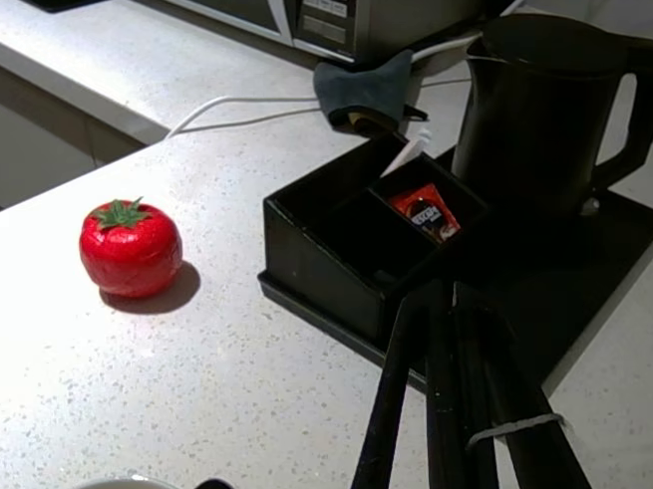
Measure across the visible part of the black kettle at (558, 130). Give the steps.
Real size ≈ 16.1 cm
Opposite edges: (546, 217), (574, 20)
Size in the image = √((574 − 546)² + (217 − 20)²) = 199 px
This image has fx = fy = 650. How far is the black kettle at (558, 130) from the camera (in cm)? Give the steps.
Depth = focal length × real size ÷ size in the image = 650 × 16.1 ÷ 199 = 52.6 cm
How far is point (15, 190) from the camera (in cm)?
113.1
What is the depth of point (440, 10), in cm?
89.8
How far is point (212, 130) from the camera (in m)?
0.72
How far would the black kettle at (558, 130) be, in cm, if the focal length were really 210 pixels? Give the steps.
Depth = focal length × real size ÷ size in the image = 210 × 16.1 ÷ 199 = 17.0 cm
